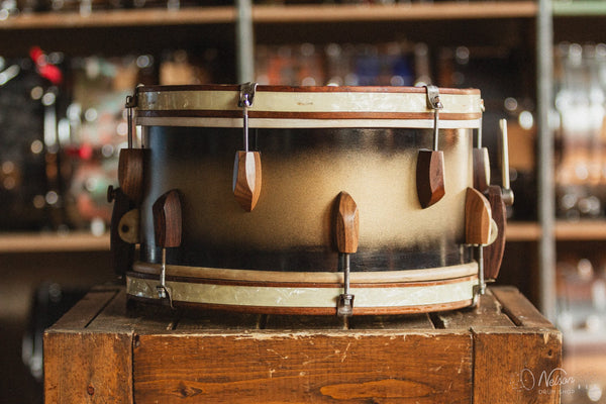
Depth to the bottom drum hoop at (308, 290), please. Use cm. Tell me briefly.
115.4 centimetres.

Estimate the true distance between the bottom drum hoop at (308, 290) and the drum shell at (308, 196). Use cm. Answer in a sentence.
My estimate is 10.0 centimetres.

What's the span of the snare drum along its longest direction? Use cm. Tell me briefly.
35.9 centimetres end to end.

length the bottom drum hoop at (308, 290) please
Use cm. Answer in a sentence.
My estimate is 37.3 centimetres.

